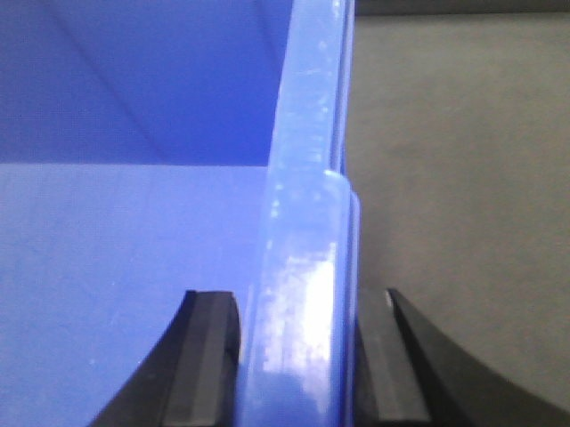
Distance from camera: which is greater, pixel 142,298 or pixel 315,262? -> Pixel 142,298 is further away.
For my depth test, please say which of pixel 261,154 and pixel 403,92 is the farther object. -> I'd go with pixel 403,92.
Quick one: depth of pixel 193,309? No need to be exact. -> It's about 10 centimetres away.
